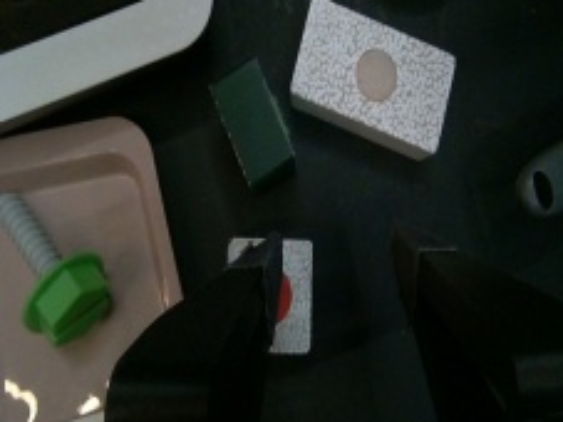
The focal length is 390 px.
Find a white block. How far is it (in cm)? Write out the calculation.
Location: (363, 75)
Endpoints: (302, 50), (445, 112)
Size in the image = √((445 - 302)² + (112 - 50)²) = 156 px
Actual size ≈ 7.3 cm
Distance = focal length × actual size / size in the image = 390 × 7.3 / 156 = 18.2 cm
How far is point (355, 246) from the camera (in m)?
0.199
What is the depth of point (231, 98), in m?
0.174
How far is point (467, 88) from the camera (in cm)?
21.1
